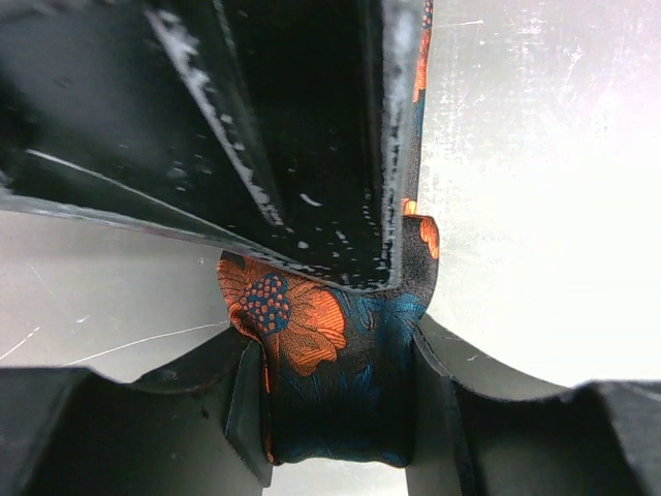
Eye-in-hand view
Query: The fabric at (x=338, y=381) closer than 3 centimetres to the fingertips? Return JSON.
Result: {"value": false}
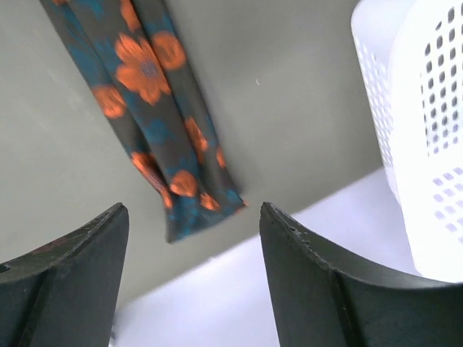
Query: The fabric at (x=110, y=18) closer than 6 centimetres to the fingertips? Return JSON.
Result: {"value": false}
